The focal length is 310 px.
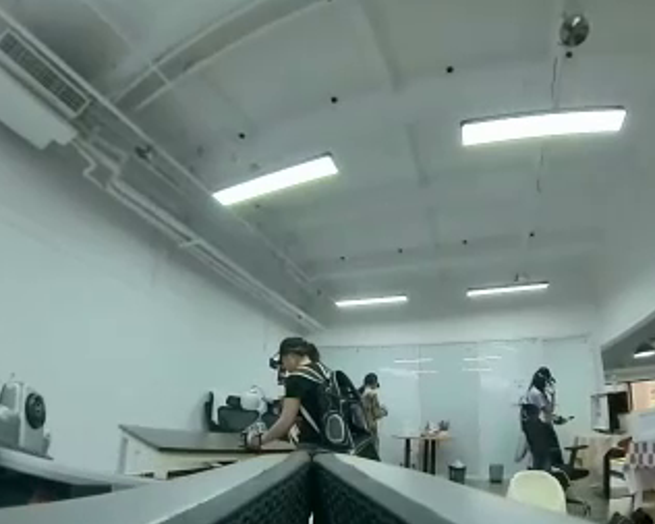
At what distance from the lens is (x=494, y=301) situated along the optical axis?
5.44m

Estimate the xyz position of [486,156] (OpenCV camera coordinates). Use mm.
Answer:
(1810, -1238, 3367)

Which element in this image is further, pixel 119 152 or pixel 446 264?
pixel 446 264

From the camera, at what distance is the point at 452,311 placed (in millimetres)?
5672

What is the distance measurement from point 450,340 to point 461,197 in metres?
2.72

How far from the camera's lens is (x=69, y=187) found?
2.73 metres

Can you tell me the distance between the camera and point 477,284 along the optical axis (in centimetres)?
558.8

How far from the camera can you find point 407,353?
18.498ft

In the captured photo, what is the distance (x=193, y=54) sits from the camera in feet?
7.53

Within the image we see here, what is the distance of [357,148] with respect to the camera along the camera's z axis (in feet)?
11.34

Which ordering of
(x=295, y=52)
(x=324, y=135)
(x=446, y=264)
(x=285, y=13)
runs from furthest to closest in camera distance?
(x=446, y=264) > (x=324, y=135) > (x=295, y=52) > (x=285, y=13)

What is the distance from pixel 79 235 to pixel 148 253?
0.88 metres

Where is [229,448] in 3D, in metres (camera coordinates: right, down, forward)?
(-0.594, 1.118, 1.638)

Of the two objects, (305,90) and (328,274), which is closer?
(305,90)

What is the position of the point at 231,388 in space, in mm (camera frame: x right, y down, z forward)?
(-1470, 1911, 4394)

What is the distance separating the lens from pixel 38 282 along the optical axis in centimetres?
232.6

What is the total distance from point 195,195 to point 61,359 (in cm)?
253.2

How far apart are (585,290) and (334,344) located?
4.92m

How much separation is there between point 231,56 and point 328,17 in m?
0.90

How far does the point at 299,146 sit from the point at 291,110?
0.48 meters

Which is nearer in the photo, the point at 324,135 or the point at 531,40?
the point at 531,40

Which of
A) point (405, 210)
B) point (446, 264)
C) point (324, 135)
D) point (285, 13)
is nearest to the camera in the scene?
point (285, 13)

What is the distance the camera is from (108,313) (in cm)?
295.6
